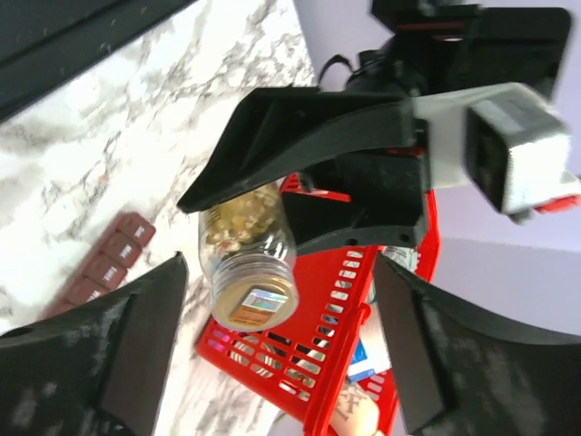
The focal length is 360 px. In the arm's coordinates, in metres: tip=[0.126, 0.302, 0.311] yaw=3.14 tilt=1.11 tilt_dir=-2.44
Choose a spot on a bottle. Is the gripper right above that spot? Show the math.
Bottle: pixel (247, 253)
Where the gripper would land: (250, 260)
Error right in the image ~ 0.003 m
Error up in the image ~ 0.001 m
Image right, in the arm's axes = (cos(yaw), sin(yaw)) = (cos(3.14), sin(3.14)) = (-1.000, 0.002)
Image up, in the arm's axes = (-sin(yaw), cos(yaw)) = (-0.002, -1.000)
Move = error right * image right + error up * image up = 0.003 * (-1.000, 0.002) + 0.001 * (-0.002, -1.000) = (-0.003, -0.001) m
New position = tip + move = (0.126, 0.302) + (-0.003, -0.001) = (0.123, 0.301) m
Length of the move = sqrt((-0.003)**2 + (-0.001)**2) = 0.003 m
Lined up (within 0.02 m)? 0.003 < 0.02, so yes
